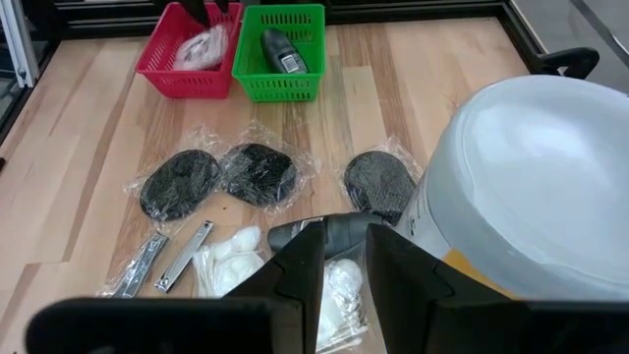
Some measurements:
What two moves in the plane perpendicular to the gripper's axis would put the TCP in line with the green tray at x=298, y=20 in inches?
left by 1.5 inches / up by 4.3 inches
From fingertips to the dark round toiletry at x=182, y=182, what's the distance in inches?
approximately 11.9 inches
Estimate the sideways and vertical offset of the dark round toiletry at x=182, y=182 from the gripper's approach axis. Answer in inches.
left by 6.5 inches / down by 3.0 inches
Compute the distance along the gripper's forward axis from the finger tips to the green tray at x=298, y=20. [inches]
approximately 16.6 inches
